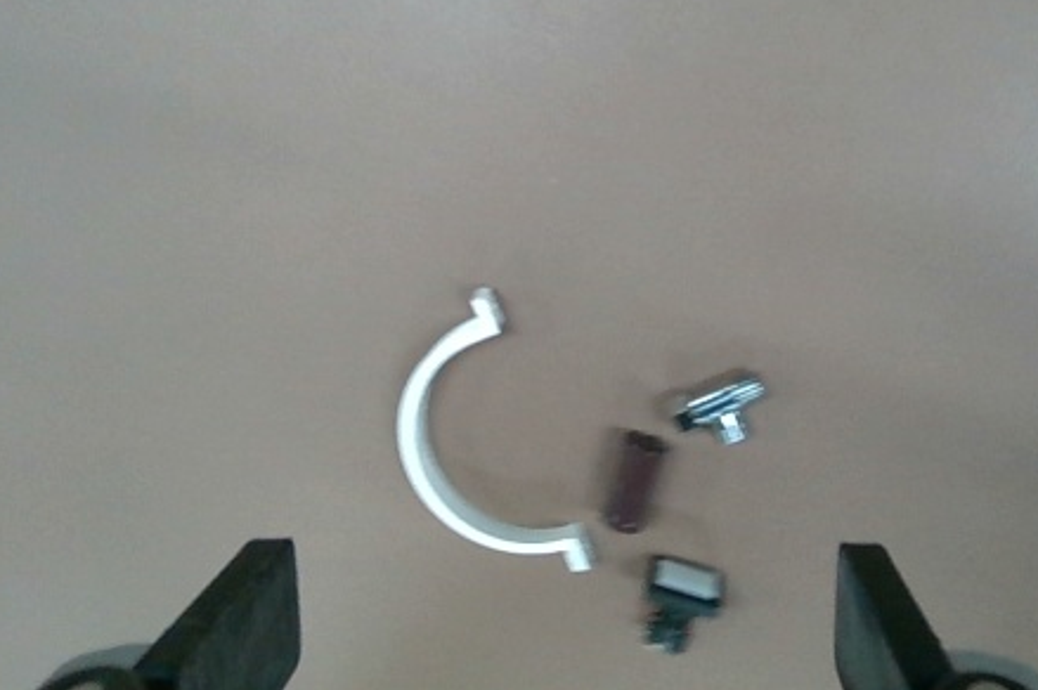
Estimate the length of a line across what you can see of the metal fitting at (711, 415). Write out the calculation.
Physical size ≈ 5.8 cm
Opposite edges: (681, 428), (764, 394)
Size in pixels = sqrt((764 - 681)^2 + (428 - 394)^2) = 90 px
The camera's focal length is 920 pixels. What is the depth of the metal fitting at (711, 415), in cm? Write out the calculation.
Depth = focal length * physical size / size in pixels = 920 * 5.8 / 90 = 59.3 cm
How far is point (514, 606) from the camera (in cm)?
64.3
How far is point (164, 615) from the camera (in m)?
0.667
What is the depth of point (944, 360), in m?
0.586
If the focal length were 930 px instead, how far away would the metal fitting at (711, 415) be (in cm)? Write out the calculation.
Depth = focal length * physical size / size in pixels = 930 * 5.8 / 90 = 59.9 cm
